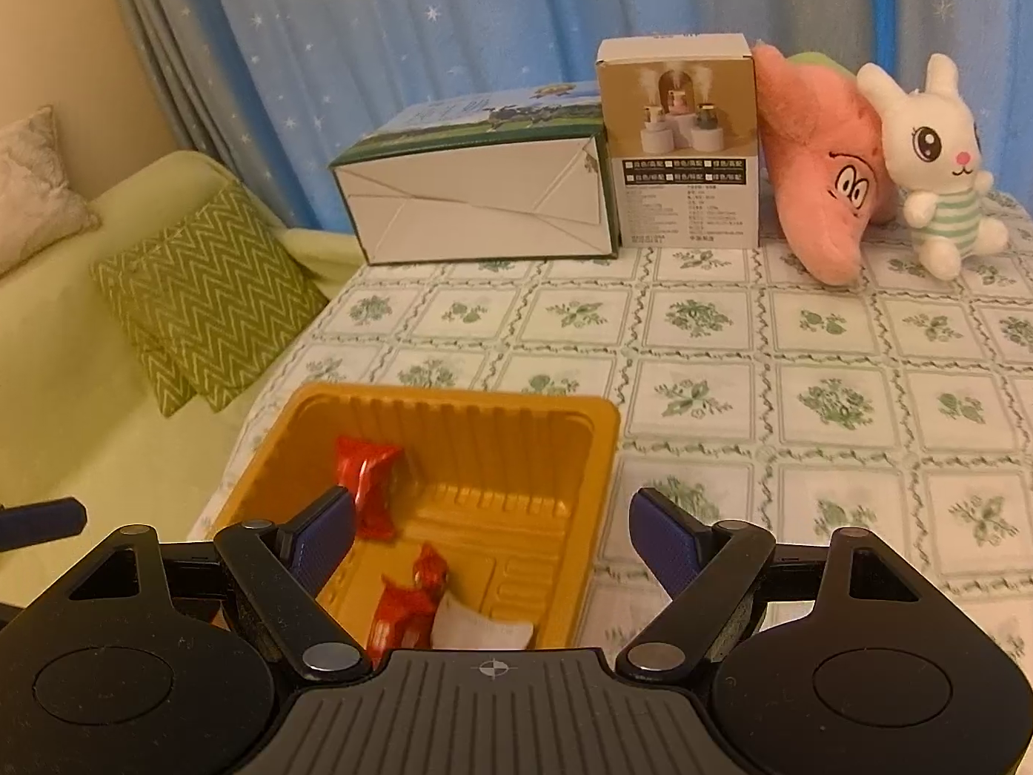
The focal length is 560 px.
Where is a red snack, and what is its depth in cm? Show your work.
Location: (364, 465)
Edge pixels: (362, 538), (369, 442)
Size in the image = sqrt((369 - 362)^2 + (538 - 442)^2) = 96 px
Actual size: about 6.2 cm
Depth = focal length * actual size / size in the image = 560 * 6.2 / 96 = 36.2 cm
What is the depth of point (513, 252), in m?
0.528
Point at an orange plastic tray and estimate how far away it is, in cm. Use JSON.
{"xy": [500, 478], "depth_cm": 33.4}
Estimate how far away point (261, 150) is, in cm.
121.4
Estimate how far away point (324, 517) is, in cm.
10.9
